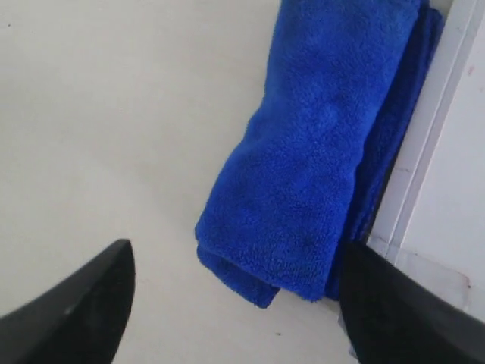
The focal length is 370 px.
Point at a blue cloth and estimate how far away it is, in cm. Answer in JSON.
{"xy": [318, 145], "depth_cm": 16.1}
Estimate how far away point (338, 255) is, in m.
0.170
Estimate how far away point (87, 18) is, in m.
0.321
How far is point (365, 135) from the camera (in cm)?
16.6
